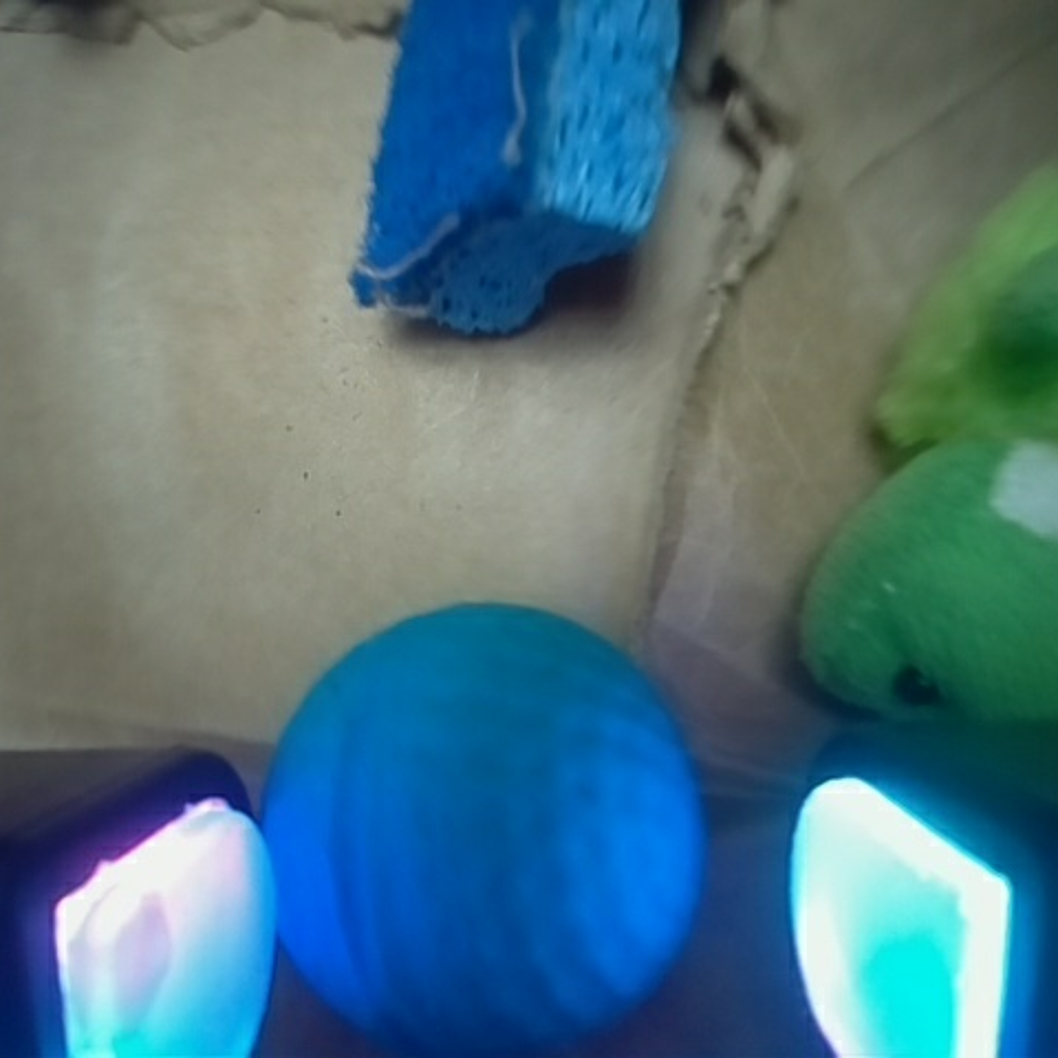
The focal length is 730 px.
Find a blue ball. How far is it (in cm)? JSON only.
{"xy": [486, 821], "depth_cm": 5.5}
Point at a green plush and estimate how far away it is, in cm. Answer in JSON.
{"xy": [1015, 583], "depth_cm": 5.7}
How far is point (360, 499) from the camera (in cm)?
8.9
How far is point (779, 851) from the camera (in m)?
0.086
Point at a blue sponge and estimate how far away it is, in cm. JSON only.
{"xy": [525, 137], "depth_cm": 5.6}
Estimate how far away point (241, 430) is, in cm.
9.0
